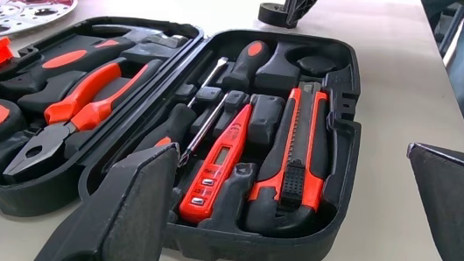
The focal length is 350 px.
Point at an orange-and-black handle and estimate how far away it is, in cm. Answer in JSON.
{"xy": [285, 195], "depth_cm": 18.0}
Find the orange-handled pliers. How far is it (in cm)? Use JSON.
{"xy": [75, 114], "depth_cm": 23.0}
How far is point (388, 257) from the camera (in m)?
0.18
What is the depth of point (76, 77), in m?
0.27
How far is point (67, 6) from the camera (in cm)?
44.9
